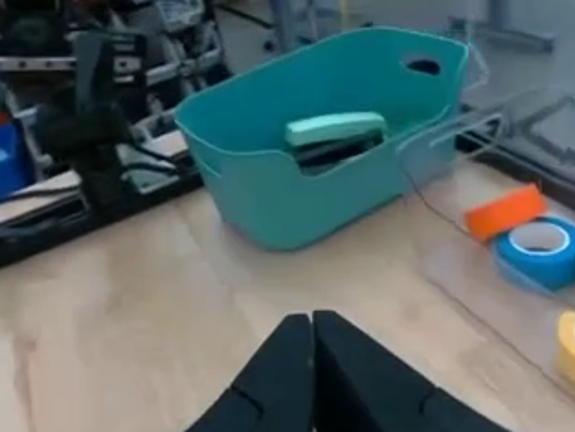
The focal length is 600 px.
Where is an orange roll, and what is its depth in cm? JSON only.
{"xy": [491, 219], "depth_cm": 47.4}
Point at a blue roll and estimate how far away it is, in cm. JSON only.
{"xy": [539, 247], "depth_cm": 47.3}
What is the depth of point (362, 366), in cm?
8.1
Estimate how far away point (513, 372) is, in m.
0.407
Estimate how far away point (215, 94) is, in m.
0.637
